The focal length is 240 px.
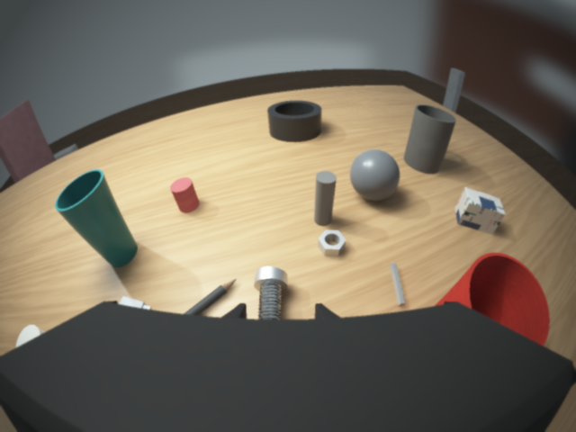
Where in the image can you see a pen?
(210, 299)

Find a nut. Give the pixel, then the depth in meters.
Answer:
(334, 238), 0.265 meters

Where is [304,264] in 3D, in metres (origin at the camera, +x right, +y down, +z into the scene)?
(0.017, 0.050, 0.250)

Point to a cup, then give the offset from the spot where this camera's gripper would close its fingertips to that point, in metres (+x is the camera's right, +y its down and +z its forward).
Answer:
[97,218], offset (-0.189, -0.051, 0.067)

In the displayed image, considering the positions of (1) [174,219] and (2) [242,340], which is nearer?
(2) [242,340]

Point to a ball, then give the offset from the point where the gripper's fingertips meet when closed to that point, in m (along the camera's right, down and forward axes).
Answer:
(374,175), offset (0.105, -0.101, 0.141)

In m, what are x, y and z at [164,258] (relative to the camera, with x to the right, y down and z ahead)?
(-0.146, 0.050, 0.259)

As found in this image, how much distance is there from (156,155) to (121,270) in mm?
280

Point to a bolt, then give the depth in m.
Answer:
(270, 291), 0.204 m

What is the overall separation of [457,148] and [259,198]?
1.416ft

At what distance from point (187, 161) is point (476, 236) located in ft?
1.57

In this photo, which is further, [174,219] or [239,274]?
[174,219]

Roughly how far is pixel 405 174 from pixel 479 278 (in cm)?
23.4

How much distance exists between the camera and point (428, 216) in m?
0.29

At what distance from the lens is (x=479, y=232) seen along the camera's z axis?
263mm

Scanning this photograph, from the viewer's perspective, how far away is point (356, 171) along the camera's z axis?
0.28 m

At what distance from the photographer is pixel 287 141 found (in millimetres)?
435

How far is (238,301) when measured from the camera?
0.22 m

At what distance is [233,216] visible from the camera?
0.30 meters

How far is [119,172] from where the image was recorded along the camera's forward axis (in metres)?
0.41

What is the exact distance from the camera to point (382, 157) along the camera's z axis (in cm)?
27.1

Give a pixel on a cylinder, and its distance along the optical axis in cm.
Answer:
[324, 197], 25.5 cm

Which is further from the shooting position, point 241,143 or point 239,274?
point 241,143
